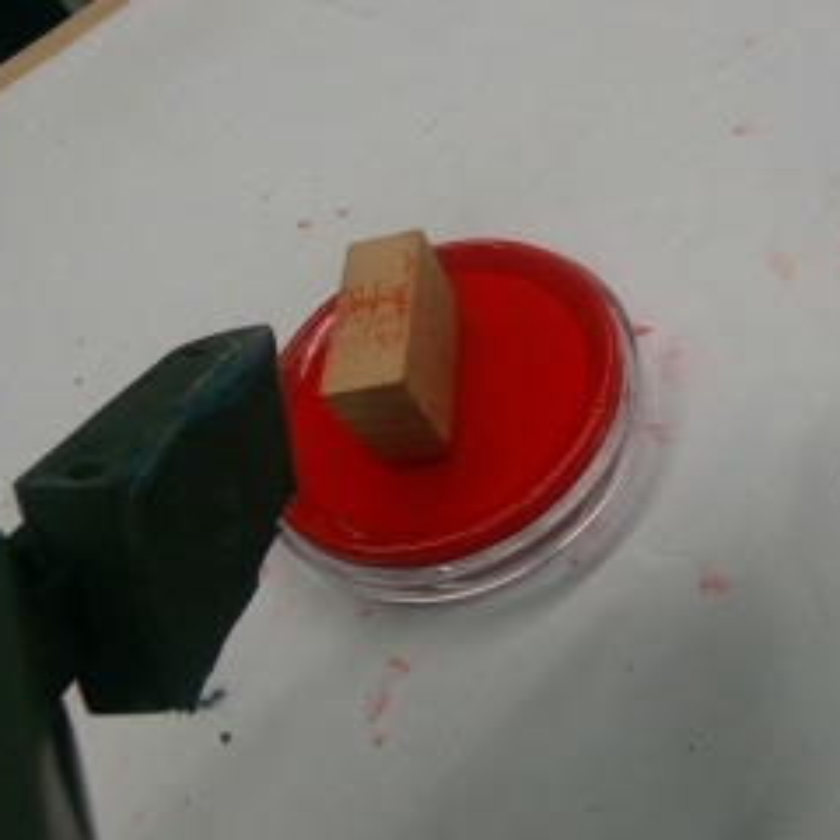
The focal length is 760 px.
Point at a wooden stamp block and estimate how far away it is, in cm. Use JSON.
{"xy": [393, 344], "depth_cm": 12.5}
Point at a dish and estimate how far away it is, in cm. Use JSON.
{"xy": [530, 372], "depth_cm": 14.6}
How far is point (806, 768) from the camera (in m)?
0.11
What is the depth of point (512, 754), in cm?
12.1
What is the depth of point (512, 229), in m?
0.19
